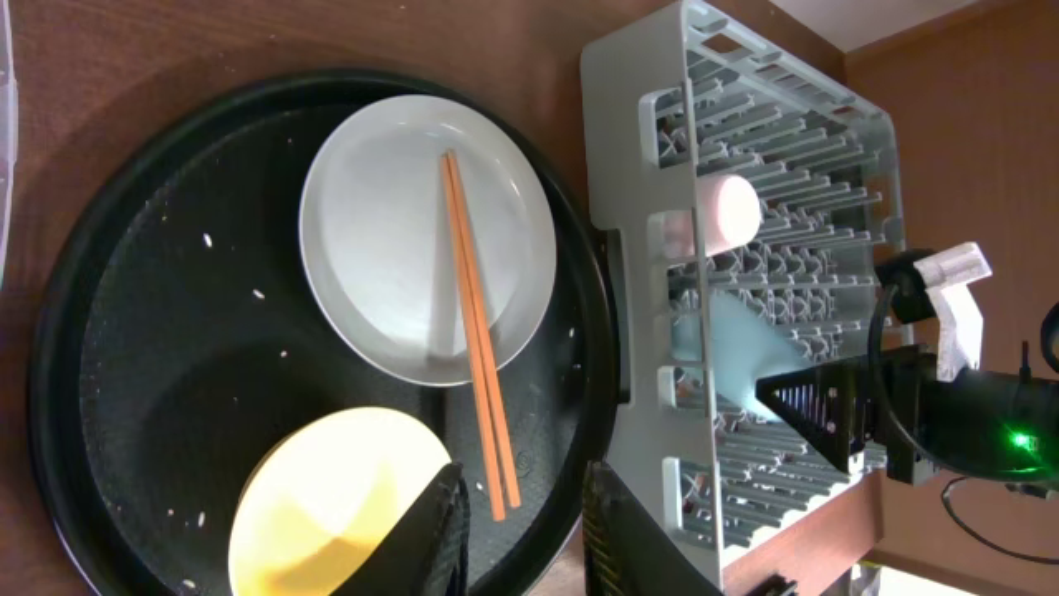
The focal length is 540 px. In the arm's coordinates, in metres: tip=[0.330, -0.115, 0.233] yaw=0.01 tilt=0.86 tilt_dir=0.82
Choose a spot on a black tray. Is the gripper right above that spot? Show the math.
Black tray: at (189, 370)
Going straight down, the gripper lands at: (240, 403)
Gap right in the picture ≈ -0.025 m
Gap up in the picture ≈ 0.017 m
Picture right, in the arm's axes = (cos(yaw), sin(yaw)) = (cos(0.01), sin(0.01)) = (1.000, 0.010)
Picture up, in the arm's axes = (-sin(yaw), cos(yaw)) = (-0.010, 1.000)
Move = gap right * picture right + gap up * picture up = -0.025 * (1.000, 0.010) + 0.017 * (-0.010, 1.000) = (-0.025, 0.017) m
New position = tip + move = (0.330, -0.115) + (-0.025, 0.017) = (0.305, -0.098) m
Distance to move = sqrt((-0.025)^2 + 0.017^2) = 0.030 m
Lined up (within 0.02 m)? 0.030 >= 0.02, so no
